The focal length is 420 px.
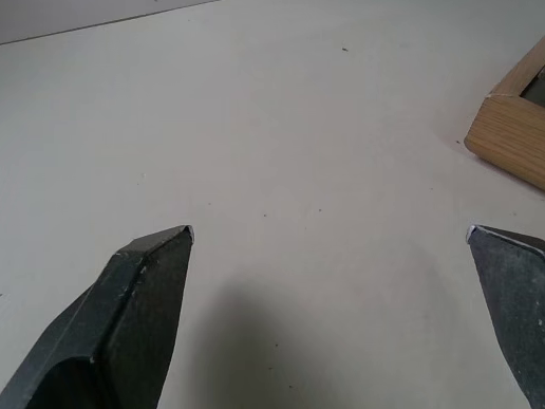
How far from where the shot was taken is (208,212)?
0.431 feet

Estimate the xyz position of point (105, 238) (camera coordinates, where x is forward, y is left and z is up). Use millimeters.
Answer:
(122, 48, -10)

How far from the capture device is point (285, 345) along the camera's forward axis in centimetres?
10.4

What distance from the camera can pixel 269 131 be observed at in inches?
6.23

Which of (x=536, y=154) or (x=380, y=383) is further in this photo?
(x=536, y=154)

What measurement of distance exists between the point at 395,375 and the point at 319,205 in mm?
58

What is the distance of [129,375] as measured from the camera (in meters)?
0.07

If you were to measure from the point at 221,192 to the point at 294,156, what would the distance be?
0.03 meters

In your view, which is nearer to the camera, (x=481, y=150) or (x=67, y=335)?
(x=67, y=335)

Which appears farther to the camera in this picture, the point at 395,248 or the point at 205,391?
the point at 395,248

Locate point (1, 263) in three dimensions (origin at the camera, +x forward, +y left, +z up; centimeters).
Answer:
(11.5, 7.3, -1.6)

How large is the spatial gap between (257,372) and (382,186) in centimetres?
7.7

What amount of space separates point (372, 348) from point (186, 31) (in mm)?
165

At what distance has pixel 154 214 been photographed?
0.13 metres

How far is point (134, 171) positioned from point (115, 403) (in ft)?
0.29

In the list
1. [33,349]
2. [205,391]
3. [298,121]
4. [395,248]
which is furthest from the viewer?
[298,121]

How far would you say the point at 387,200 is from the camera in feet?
0.46

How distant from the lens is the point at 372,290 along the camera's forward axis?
0.12 metres

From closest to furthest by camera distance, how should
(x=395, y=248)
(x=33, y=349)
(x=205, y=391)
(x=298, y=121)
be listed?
(x=33, y=349)
(x=205, y=391)
(x=395, y=248)
(x=298, y=121)

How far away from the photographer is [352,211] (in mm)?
135

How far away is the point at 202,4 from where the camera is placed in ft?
0.72

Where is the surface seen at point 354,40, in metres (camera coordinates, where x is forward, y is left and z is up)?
(0.205, -0.040, 0.081)

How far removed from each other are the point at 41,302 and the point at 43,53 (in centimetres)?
12.0
